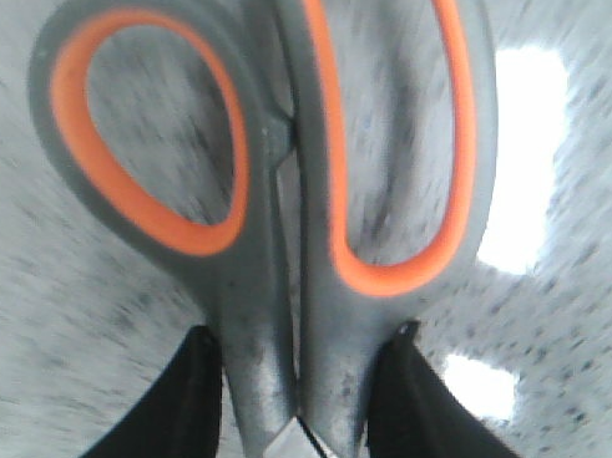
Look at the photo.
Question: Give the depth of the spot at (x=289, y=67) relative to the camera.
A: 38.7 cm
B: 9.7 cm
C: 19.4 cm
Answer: B

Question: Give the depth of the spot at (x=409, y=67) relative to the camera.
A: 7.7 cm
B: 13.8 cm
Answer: B

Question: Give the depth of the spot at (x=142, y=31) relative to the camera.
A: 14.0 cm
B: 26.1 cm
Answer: A

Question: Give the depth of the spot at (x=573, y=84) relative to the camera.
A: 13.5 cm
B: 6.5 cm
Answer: A

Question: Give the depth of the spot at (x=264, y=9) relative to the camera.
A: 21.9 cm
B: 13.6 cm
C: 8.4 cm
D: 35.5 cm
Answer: B

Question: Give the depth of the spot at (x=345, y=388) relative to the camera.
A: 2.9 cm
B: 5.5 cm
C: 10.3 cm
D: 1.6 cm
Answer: C

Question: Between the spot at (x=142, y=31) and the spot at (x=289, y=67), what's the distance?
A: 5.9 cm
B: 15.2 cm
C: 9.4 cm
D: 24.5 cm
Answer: A

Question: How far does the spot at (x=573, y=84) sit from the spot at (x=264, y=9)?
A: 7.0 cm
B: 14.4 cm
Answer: A

